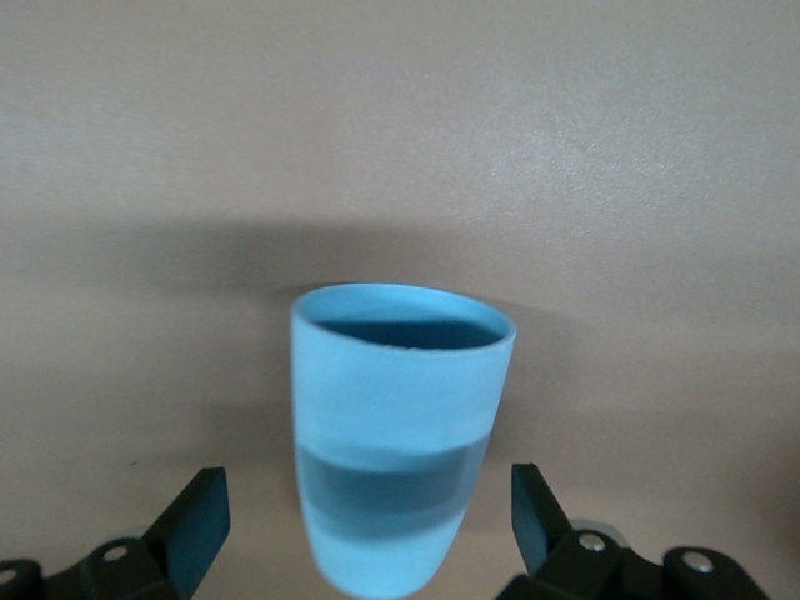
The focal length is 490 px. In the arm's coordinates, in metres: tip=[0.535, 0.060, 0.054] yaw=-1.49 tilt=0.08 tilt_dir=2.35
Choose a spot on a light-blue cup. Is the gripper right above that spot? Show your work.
Light-blue cup: at (401, 365)
Spot straight below the gripper: (371, 478)
Error right in the image ≈ 0.012 m
Error up in the image ≈ 0.042 m
Image right, in the arm's axes = (cos(yaw), sin(yaw)) = (cos(-1.49), sin(-1.49)) = (0.081, -0.997)
Image up, in the arm's axes = (-sin(yaw), cos(yaw)) = (0.997, 0.081)
Move = error right · image right + error up · image up = 0.012 · (0.081, -0.997) + 0.042 · (0.997, 0.081) = (0.043, -0.009) m
Goal = tip + move = (0.535, 0.060) + (0.043, -0.009) = (0.578, 0.051) m
Length of the move = √(0.043² + (-0.009)²) = 0.044 m
Lined up (within 0.02 m)? 0.044 ≥ 0.02, so no
